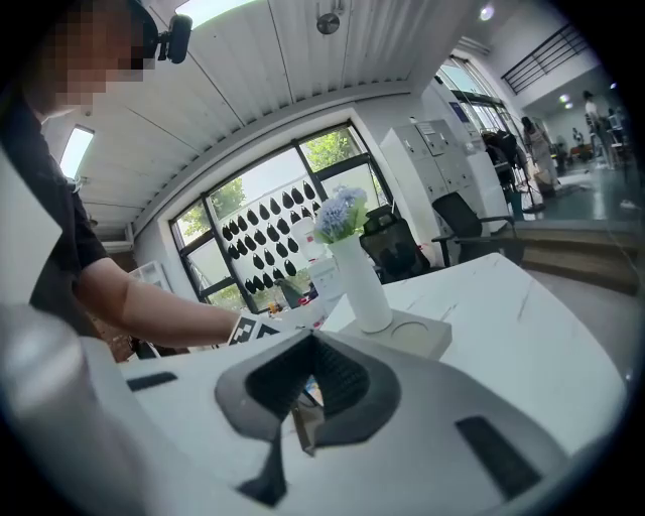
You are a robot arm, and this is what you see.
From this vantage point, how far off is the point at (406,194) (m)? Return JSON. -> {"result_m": 1.643}
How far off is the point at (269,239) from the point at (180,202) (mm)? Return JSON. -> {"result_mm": 1665}
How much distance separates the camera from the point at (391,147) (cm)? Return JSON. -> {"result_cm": 145.7}
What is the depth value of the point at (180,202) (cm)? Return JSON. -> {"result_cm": 191.3}
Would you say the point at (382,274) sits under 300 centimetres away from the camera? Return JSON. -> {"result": true}
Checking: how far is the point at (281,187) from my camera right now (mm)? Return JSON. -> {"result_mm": 2112}
